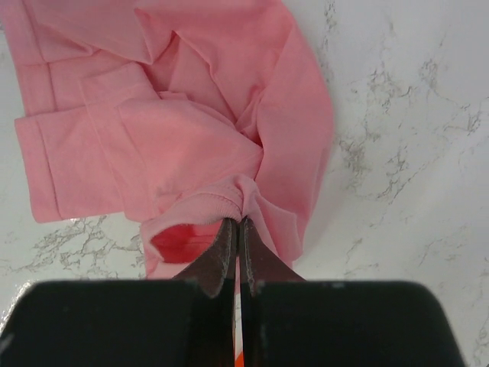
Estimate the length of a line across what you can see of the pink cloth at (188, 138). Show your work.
Physical size ≈ 28.0 cm
Opposite edges: (19, 138), (331, 138)
Apparent size = 331 − 19 = 312 px
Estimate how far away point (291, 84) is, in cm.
23.4
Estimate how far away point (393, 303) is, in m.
0.03
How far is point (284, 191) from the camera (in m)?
0.24
